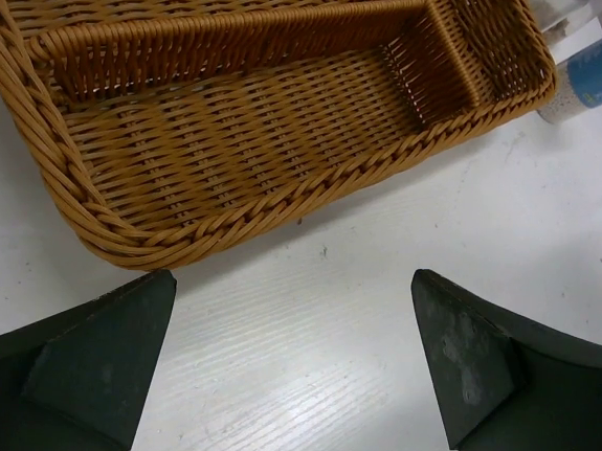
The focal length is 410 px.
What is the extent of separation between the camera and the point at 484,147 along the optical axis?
1.243 ft

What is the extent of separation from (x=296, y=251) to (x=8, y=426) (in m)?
0.20

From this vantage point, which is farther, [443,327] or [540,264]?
[540,264]

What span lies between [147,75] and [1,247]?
11.2cm

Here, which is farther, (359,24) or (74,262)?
(359,24)

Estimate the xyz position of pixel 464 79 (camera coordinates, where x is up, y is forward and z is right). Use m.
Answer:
(0.107, 0.298, 0.119)

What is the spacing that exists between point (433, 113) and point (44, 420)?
1.044ft

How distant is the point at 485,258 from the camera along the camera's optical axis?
34.6cm

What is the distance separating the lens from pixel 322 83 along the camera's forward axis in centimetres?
30.1

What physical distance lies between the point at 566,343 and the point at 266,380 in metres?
0.19

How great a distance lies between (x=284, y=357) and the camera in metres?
0.24

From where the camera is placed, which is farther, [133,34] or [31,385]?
[133,34]

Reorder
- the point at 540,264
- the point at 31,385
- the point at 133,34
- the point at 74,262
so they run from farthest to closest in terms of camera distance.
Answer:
the point at 540,264, the point at 74,262, the point at 133,34, the point at 31,385

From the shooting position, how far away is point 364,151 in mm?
305

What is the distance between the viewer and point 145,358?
12.6 cm

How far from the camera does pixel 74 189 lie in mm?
158

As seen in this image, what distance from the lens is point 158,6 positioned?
0.831 feet

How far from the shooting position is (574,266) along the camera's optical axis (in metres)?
0.40

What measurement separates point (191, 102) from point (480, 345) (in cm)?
21.4

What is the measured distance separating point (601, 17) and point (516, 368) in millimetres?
760

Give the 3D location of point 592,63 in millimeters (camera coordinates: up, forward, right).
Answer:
(158, 394, 283)

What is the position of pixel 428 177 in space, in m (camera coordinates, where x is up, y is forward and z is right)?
(0.039, 0.335, 0.105)

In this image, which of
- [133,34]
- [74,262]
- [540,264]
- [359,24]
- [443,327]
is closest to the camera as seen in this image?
[443,327]
